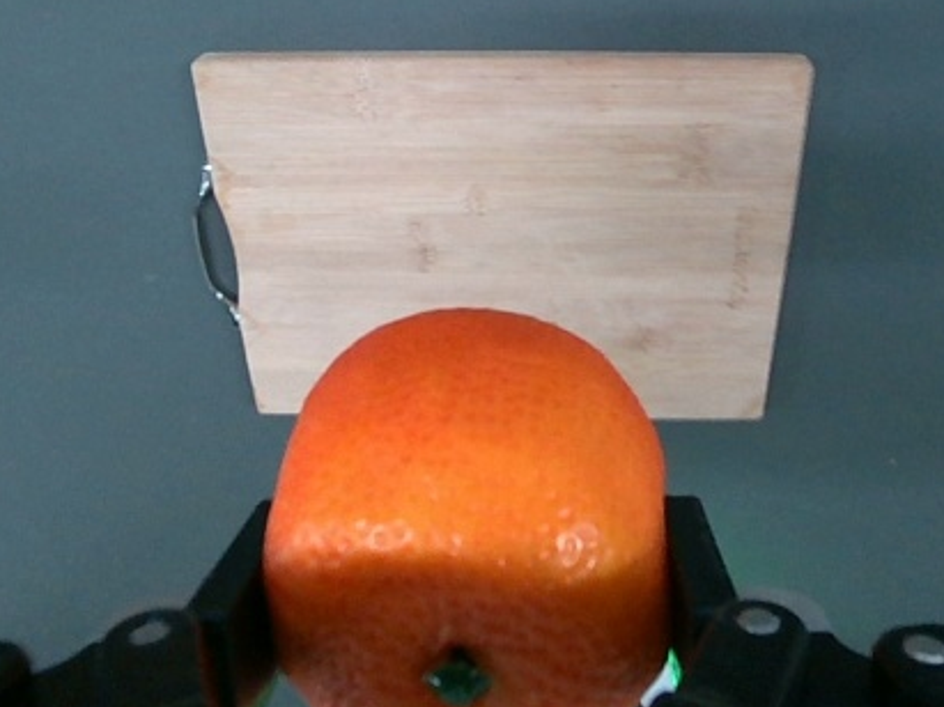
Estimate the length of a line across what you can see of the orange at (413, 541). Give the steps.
Actual size ≈ 6.1 cm
Edge pixels: (265, 541), (664, 541)
Apparent size = 664 - 265 = 399 px
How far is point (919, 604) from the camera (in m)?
0.669
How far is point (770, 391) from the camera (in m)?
0.581
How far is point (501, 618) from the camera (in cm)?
12.5
